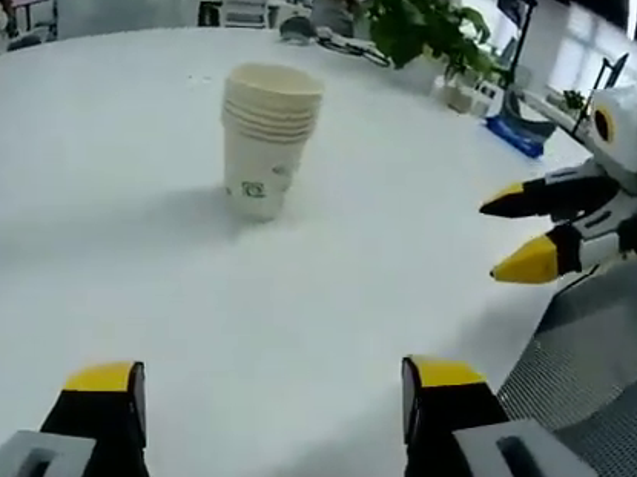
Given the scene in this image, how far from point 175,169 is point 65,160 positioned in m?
0.135

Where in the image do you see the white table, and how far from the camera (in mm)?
(79, 244), 207 mm

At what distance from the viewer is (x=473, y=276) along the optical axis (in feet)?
0.989

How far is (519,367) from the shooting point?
9.50 inches

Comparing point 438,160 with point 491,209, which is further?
point 438,160

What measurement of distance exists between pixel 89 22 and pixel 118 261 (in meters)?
0.984

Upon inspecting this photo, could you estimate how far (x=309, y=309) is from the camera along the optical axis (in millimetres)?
230

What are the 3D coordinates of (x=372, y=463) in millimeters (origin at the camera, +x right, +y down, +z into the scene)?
(37, 135, 159)

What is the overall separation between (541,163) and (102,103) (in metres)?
0.961

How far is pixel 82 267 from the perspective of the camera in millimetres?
195

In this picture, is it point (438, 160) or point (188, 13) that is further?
point (188, 13)

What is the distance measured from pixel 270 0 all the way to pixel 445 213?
3288mm

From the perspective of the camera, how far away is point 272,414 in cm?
16.9

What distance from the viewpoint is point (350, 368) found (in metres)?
0.204

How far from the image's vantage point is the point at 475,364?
0.744ft

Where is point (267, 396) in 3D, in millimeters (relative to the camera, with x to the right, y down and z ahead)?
(-27, 95, 177)

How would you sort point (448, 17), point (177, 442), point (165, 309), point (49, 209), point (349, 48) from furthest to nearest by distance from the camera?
point (349, 48) → point (448, 17) → point (49, 209) → point (165, 309) → point (177, 442)

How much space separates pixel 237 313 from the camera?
0.694 ft

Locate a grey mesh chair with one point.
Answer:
(608, 367)
